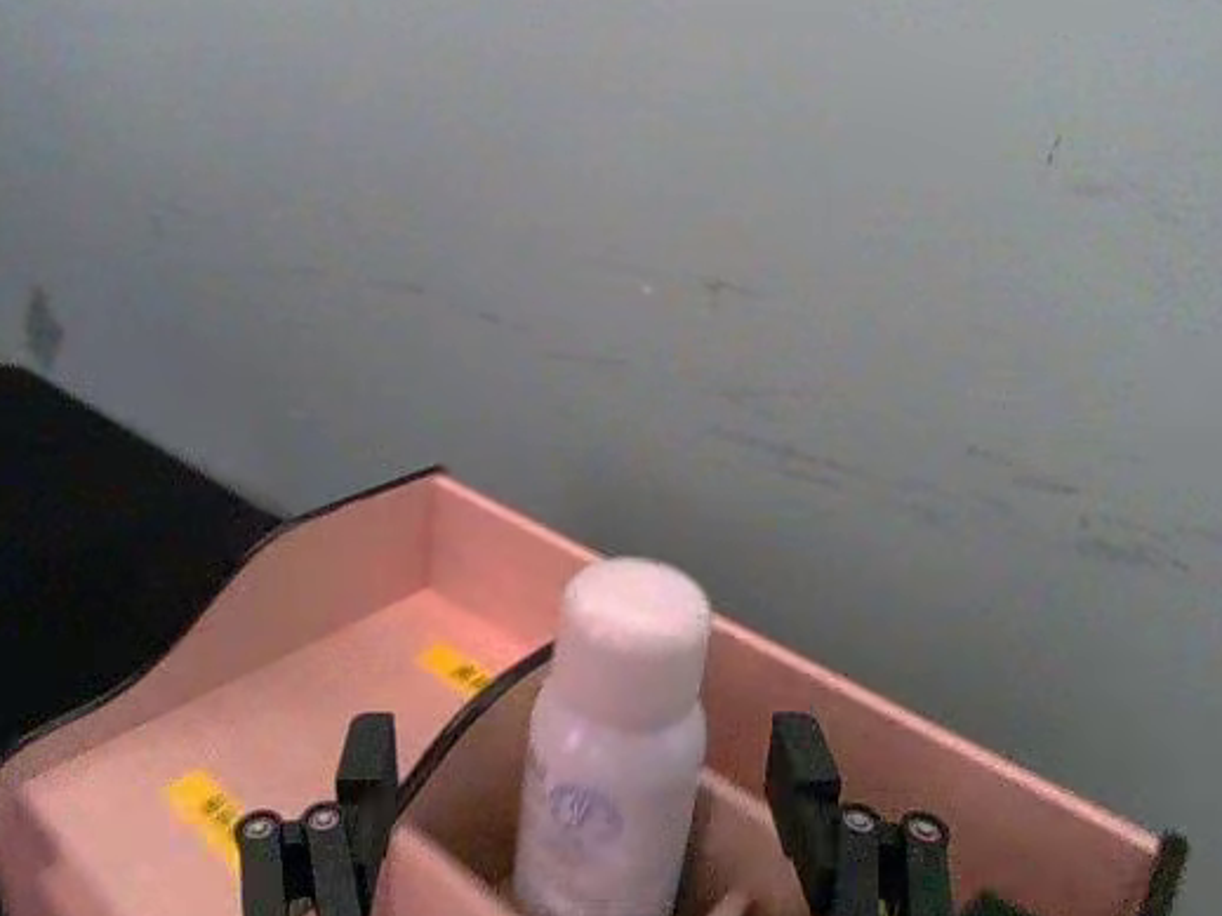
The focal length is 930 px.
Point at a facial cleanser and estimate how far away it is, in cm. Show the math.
Position in the image: (613, 761)
Endpoints: (528, 735), (704, 757)
Size in the image = sqrt((704 - 528)**2 + (757 - 735)**2) = 177 px
Physical size ~ 4.3 cm
Depth = focal length * physical size / size in the image = 930 * 4.3 / 177 = 22.6 cm
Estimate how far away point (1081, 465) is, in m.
0.31
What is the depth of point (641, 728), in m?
0.21
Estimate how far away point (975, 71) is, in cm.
29.1
